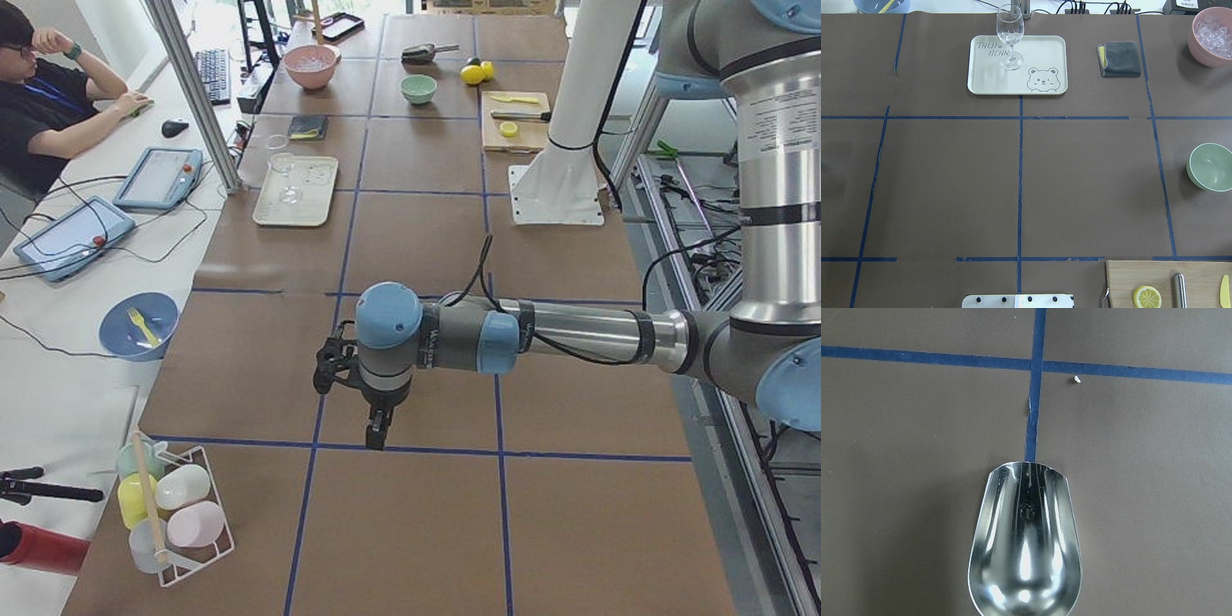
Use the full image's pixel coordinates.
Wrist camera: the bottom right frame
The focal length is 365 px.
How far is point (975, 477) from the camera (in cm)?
34.4
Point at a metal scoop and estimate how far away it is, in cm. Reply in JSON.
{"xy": [1024, 553], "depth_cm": 32.3}
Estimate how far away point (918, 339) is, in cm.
33.5
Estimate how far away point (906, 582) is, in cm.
34.9
